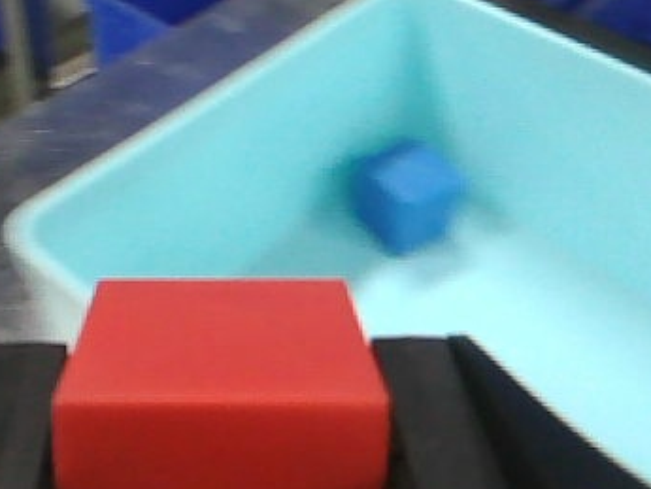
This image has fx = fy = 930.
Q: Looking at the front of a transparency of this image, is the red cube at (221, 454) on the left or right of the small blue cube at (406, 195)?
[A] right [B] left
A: [B]
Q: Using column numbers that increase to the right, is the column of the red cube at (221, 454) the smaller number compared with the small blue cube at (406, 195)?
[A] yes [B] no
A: [A]
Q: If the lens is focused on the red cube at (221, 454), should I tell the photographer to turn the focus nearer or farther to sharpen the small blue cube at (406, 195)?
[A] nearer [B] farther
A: [B]
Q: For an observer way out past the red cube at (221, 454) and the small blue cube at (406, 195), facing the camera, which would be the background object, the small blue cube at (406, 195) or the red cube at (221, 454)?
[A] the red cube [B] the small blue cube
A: [A]
